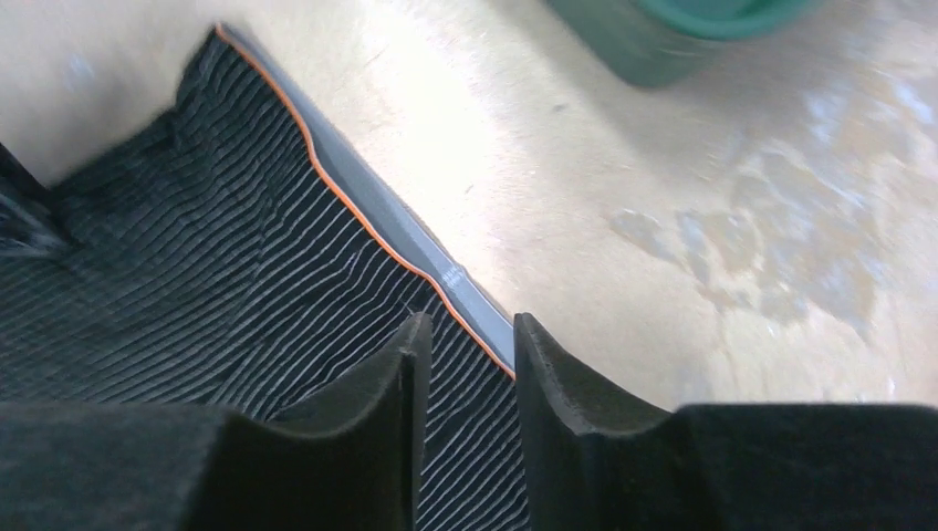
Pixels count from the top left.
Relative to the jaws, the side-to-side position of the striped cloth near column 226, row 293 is 12.2 cm left.
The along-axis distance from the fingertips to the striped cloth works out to 5.7 cm.
